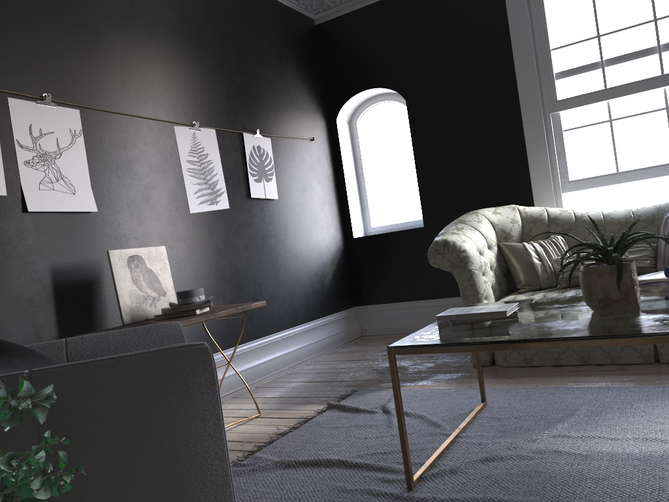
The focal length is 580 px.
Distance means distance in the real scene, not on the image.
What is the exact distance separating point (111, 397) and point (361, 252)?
522cm

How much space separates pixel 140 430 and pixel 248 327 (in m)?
3.59

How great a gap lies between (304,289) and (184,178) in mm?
1733

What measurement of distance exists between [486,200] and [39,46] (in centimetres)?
396

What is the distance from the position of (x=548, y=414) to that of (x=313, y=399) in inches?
62.2

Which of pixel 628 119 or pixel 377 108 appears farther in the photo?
pixel 377 108

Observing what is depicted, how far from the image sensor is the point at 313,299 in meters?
5.70

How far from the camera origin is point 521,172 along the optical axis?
5451 millimetres

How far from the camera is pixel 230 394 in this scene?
4420 mm

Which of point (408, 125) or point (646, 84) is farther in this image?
point (408, 125)

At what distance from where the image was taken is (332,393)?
3974 millimetres

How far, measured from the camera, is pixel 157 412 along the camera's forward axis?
48.1 inches

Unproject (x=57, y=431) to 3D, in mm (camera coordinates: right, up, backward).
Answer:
(-563, -344, -1178)

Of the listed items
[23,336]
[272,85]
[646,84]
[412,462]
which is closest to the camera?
[412,462]

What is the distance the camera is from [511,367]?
3.98m

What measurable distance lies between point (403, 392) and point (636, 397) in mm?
1337

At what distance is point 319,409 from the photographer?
3586mm

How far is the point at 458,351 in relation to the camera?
6.83 feet

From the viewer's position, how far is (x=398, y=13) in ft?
19.4

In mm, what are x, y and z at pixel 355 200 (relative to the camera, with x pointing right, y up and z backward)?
(231, 692, -6514)

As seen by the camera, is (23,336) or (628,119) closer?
(23,336)

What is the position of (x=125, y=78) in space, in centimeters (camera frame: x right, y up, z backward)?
(-143, 126, -397)

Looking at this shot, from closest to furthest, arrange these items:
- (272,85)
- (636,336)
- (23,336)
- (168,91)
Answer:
(636,336) < (23,336) < (168,91) < (272,85)
